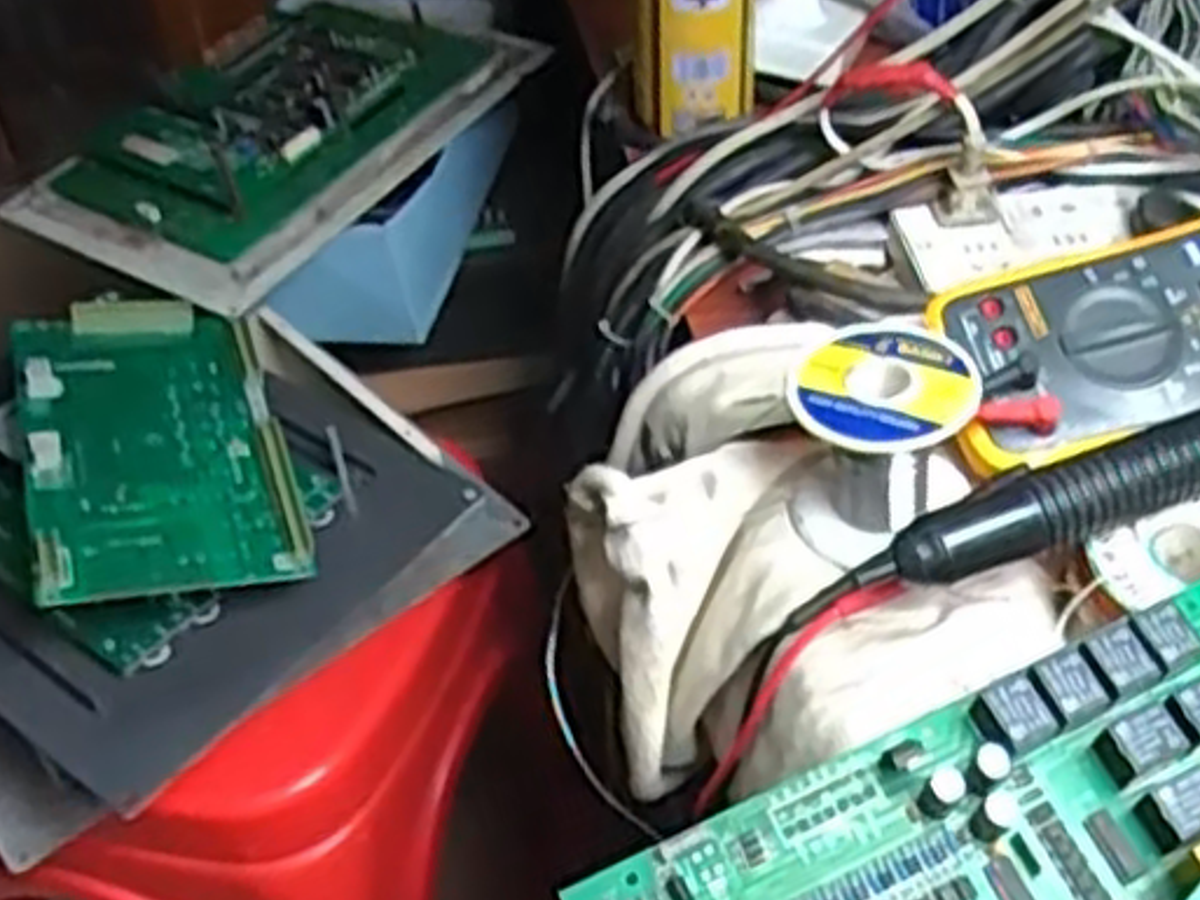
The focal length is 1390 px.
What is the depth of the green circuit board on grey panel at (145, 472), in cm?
69.7
